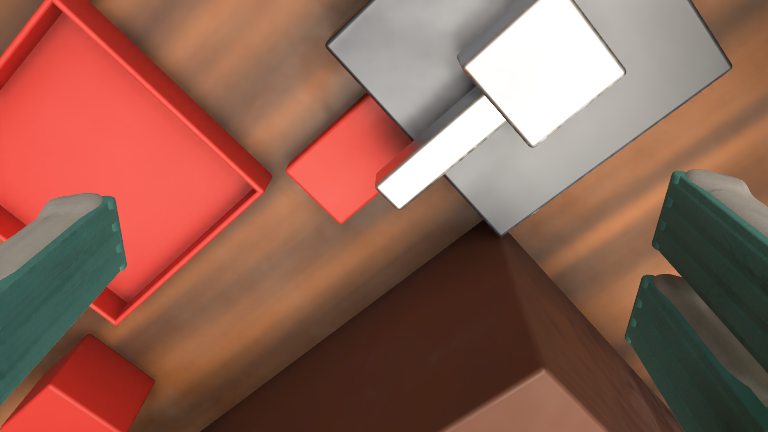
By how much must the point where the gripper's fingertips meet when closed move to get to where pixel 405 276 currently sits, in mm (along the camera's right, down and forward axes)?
(12, 27, 183)

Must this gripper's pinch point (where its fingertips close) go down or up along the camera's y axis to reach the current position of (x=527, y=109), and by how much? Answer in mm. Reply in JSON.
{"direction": "up", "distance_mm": 47}

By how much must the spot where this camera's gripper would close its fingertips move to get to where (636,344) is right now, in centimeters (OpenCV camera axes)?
(5.9, 2.3, 0.1)

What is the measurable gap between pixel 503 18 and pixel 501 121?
3.8 centimetres

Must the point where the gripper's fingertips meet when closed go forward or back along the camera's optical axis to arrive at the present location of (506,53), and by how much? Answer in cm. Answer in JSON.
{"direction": "forward", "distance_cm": 7.4}

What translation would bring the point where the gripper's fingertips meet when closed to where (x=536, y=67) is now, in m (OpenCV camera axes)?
(0.056, -0.061, 0.076)

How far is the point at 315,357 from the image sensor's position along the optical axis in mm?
321

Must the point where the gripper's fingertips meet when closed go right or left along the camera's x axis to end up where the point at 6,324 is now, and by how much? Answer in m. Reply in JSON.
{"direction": "left", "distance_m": 0.062}

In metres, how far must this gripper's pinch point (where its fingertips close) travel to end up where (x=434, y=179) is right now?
0.105

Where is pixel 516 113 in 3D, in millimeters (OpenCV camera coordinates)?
(50, -39, 214)

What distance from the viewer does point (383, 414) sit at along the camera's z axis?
23.4 cm

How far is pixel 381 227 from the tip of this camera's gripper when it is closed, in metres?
0.170

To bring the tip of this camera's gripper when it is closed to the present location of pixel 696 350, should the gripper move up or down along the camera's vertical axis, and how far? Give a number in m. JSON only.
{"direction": "down", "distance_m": 0.019}

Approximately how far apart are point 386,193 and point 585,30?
0.316 ft

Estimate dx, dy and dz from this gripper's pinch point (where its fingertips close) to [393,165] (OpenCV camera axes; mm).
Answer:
(4, -28, 104)

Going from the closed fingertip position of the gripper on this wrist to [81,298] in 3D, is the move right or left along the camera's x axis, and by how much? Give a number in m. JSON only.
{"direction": "left", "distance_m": 0.061}

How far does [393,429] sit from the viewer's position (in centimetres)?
22.2

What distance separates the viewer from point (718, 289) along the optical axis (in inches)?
4.02

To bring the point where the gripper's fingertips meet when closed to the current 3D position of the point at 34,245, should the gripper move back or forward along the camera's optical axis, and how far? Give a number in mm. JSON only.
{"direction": "back", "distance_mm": 27}

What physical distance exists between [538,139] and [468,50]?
1.71 inches
